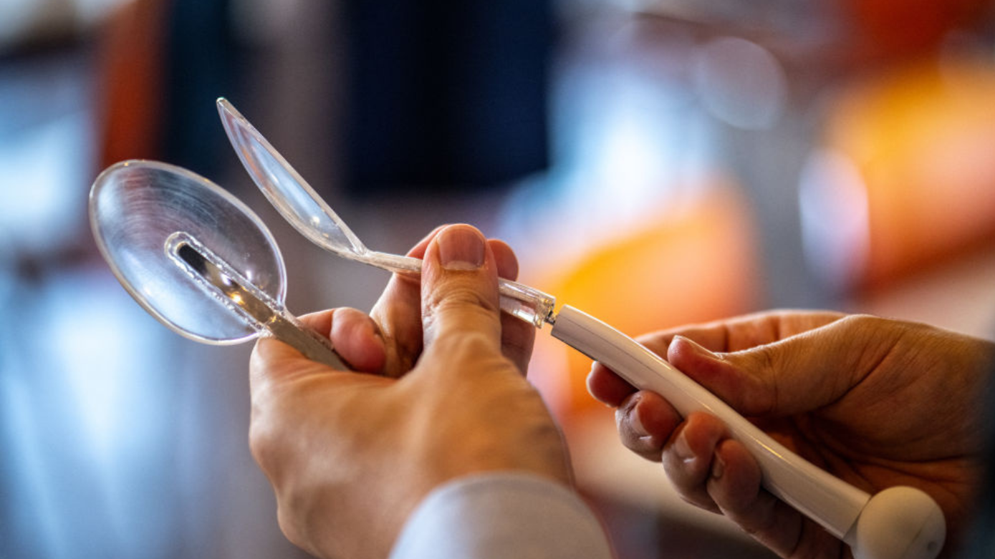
Question: Work out how long the clear plastic spoon located at (631, 362) is. No need to be exact.
Answer: approx. 235 mm

